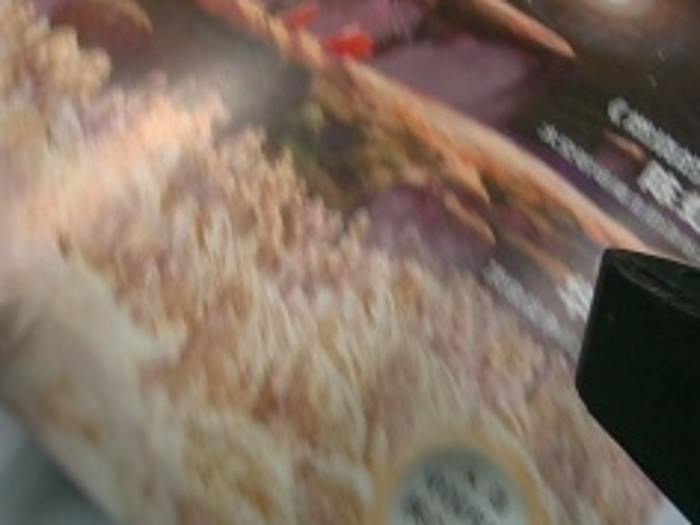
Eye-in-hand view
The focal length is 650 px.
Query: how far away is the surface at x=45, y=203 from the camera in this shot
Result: 10.1 cm
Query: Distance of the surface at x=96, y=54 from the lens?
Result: 11.6 cm
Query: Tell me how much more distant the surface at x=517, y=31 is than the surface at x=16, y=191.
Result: 4.9 cm
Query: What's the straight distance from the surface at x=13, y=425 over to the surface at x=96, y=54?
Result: 7.1 cm
